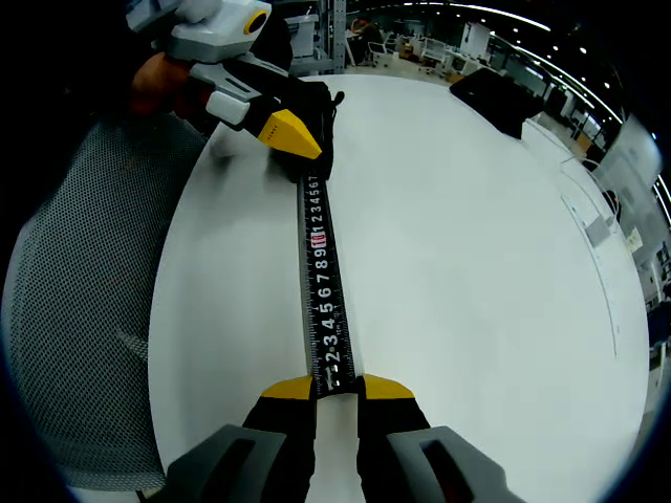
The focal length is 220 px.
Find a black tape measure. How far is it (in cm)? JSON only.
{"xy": [325, 313], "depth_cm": 12.1}
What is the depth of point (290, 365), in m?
0.129
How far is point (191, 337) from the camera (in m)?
0.133
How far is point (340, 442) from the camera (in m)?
0.104
